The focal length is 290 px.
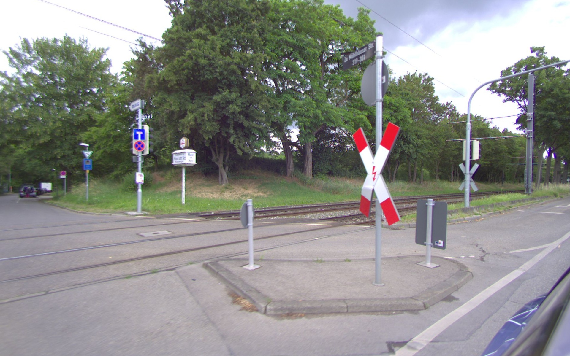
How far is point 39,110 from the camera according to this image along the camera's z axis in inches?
1180

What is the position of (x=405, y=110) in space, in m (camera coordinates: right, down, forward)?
(11.96, -5.95, 28.36)

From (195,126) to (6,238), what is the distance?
1152 centimetres

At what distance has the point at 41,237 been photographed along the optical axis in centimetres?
706

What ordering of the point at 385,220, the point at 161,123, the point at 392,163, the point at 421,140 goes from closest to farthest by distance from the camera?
the point at 385,220 → the point at 161,123 → the point at 421,140 → the point at 392,163

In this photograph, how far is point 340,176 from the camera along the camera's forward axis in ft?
97.4

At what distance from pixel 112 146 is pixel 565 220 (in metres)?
30.5

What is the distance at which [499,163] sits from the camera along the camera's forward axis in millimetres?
64856

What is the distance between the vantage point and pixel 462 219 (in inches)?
443

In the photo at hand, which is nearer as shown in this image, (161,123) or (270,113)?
(270,113)

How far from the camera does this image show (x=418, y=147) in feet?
106

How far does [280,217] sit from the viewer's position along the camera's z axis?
11091 millimetres

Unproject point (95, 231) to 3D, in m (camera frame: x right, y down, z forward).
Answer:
(-4.96, 1.46, 7.86)

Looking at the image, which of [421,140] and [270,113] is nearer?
[270,113]

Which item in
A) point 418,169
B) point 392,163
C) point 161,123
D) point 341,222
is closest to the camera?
point 341,222

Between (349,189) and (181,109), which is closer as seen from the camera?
(181,109)

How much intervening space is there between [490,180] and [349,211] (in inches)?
2649

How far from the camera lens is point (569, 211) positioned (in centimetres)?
1487

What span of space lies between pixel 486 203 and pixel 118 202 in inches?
743

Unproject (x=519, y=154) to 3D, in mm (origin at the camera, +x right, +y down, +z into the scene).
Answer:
(58908, -4884, 72661)

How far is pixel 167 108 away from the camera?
685 inches

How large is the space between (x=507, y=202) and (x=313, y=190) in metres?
12.1

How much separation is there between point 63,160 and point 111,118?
6484mm
